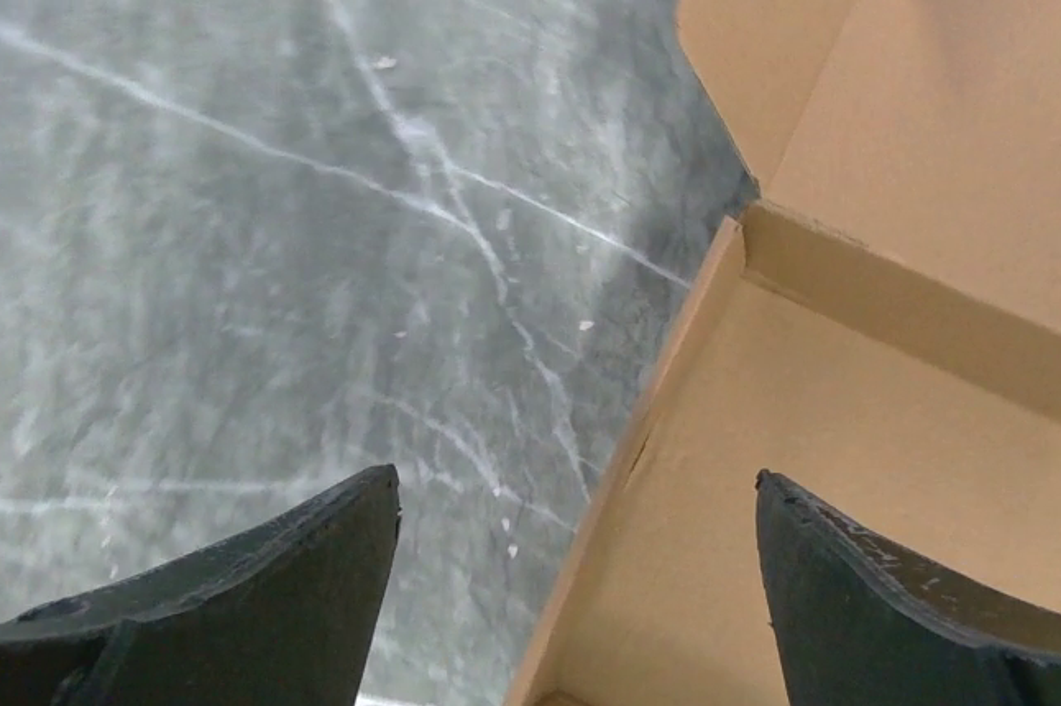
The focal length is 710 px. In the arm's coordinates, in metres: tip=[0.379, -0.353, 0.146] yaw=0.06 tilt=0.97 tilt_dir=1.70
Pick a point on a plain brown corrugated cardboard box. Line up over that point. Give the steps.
Plain brown corrugated cardboard box: at (1009, 370)
Where the gripper would land: (621, 470)
Gap right in the picture ~ 0.139 m
Gap up in the picture ~ 0.037 m
Picture right, in the arm's axes = (cos(yaw), sin(yaw)) = (cos(0.06), sin(0.06)) = (0.998, 0.060)
Picture up, in the arm's axes = (-sin(yaw), cos(yaw)) = (-0.060, 0.998)
Move = gap right * picture right + gap up * picture up = 0.139 * (0.998, 0.060) + 0.037 * (-0.060, 0.998) = (0.137, 0.045) m
Goal = tip + move = (0.379, -0.353) + (0.137, 0.045) = (0.516, -0.308) m
Length of the move = sqrt(0.137**2 + 0.045**2) = 0.144 m
Lined up before the move (within 0.02 m)? 0.144 >= 0.02, so no
